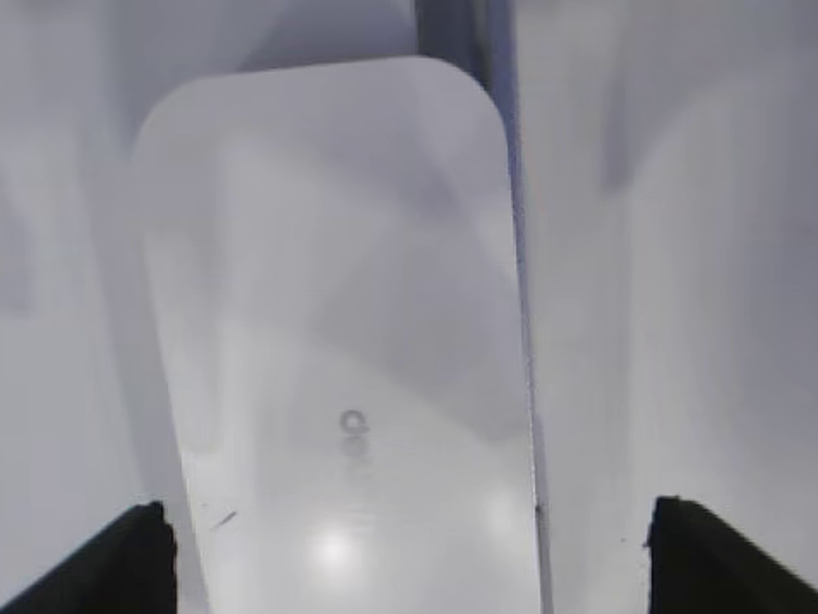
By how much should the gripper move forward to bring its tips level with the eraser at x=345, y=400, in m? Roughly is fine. Approx. 0.04 metres.
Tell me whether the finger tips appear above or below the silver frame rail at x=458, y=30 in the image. In the image, the finger tips are below the silver frame rail at x=458, y=30.
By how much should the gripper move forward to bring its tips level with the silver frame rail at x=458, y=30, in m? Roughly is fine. Approx. 0.08 metres.
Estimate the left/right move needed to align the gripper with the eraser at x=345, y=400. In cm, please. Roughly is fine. From here, 1 centimetre to the left.
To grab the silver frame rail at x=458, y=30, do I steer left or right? Easy: right.
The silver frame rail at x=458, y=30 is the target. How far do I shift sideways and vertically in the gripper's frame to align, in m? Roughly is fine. Go 0.01 metres right and 0.07 metres up.
